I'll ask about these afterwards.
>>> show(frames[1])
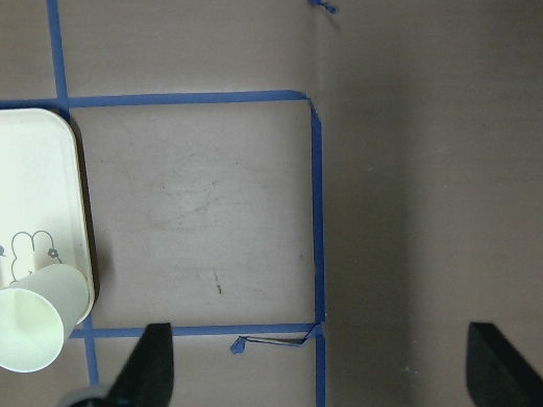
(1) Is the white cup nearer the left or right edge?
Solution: Left.
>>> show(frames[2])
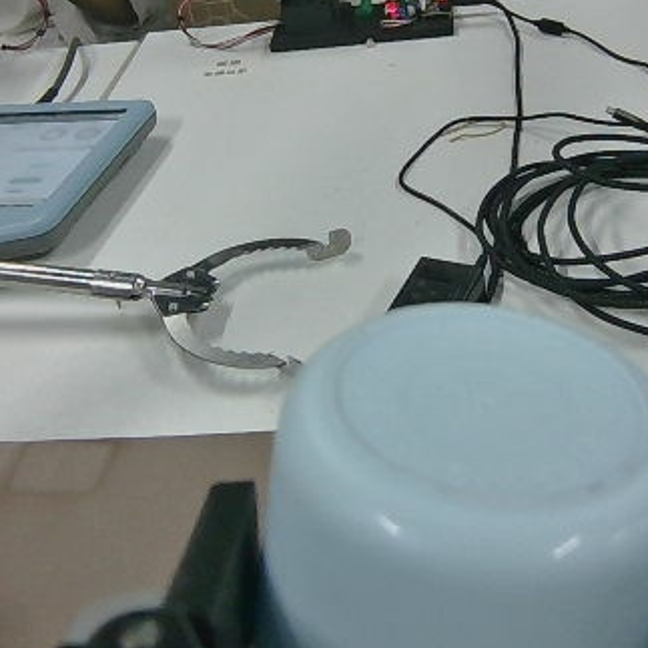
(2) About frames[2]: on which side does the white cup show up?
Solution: Right.
